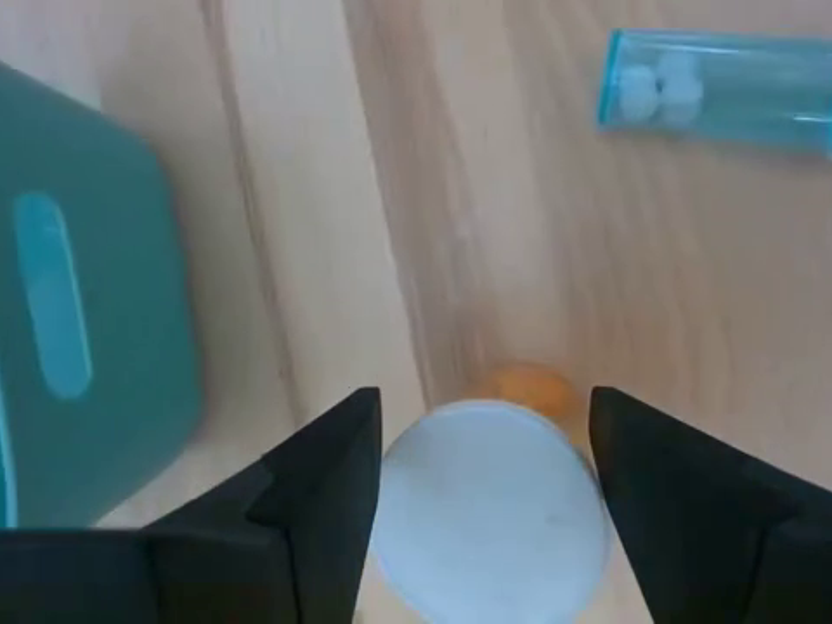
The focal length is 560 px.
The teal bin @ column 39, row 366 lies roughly 10.0 cm from the fingertips.
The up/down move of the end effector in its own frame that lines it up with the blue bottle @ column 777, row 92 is 6.0 cm up.
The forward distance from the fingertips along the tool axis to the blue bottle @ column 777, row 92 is 3.5 cm.
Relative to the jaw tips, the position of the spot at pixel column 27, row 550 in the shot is lower.
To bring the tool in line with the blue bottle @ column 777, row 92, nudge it right.
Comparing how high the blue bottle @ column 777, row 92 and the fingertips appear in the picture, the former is higher.
